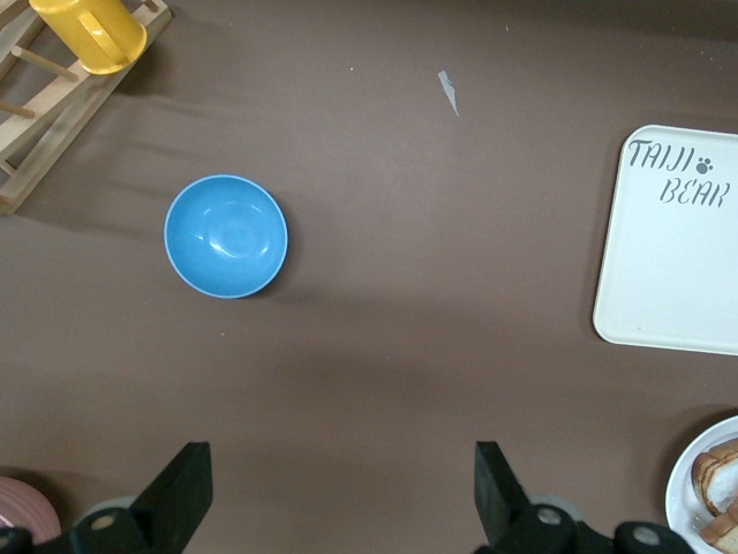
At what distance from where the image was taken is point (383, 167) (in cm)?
53.2

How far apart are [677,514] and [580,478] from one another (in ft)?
0.420

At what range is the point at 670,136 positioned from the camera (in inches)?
20.83

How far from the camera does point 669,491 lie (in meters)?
0.569

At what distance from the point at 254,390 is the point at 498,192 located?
0.391 metres

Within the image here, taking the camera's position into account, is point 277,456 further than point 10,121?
Yes

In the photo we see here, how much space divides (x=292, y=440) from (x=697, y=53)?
677 millimetres

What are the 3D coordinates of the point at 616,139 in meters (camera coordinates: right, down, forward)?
(0.291, -0.172, 0.530)

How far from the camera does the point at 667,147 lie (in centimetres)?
53.1

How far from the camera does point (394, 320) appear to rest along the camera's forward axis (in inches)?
21.91

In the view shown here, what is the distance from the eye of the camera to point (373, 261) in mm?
546

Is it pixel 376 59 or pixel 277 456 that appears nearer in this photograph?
pixel 376 59

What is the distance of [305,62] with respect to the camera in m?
0.515

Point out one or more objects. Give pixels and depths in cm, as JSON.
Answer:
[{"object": "blue bowl", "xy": [225, 234], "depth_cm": 52.8}, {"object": "plate", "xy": [684, 483], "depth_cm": 57.6}]

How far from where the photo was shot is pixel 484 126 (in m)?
0.527

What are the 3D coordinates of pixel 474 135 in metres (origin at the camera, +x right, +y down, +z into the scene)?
(0.120, -0.174, 0.528)

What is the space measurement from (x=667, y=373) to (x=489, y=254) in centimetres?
28.1
